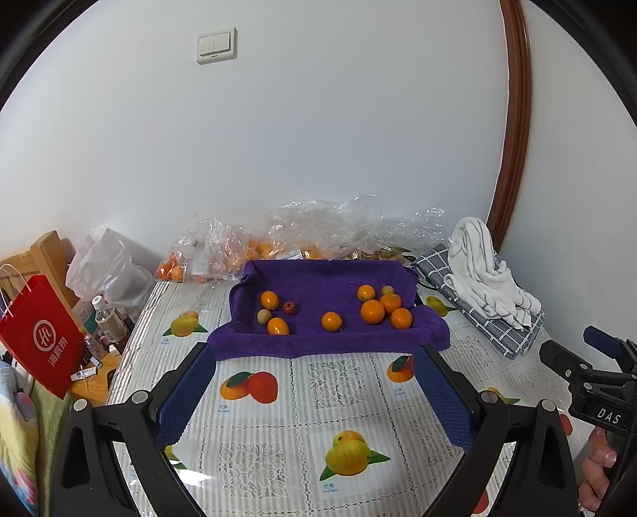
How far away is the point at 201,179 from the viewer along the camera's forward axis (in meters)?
0.508

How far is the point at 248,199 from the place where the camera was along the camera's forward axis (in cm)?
55.1

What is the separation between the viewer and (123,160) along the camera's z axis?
1.428 ft

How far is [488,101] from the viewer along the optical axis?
41.6 cm

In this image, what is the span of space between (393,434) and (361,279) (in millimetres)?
327

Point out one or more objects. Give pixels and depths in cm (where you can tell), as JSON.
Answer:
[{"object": "red paper bag", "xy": [40, 342]}, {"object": "small red fruit", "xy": [290, 307], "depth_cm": 41.7}, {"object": "purple towel", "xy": [319, 278], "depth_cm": 51.2}, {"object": "white striped towel", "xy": [486, 275], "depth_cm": 40.5}]

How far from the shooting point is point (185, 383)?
0.079m

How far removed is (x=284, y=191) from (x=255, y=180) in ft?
0.242

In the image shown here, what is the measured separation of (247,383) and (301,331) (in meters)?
0.125

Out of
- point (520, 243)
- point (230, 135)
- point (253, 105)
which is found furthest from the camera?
point (520, 243)

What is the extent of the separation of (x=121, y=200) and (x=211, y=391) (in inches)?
22.47

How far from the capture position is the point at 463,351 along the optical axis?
1.181 feet

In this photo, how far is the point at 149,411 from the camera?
0.192 ft

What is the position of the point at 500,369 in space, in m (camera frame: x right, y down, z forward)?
(0.328, 0.166, 0.317)

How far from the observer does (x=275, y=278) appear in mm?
504

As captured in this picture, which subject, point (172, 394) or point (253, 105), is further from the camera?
point (253, 105)

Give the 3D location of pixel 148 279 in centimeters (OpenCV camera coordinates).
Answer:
(-45.6, 1.1, 56.0)

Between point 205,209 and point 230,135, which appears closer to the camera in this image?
point 230,135
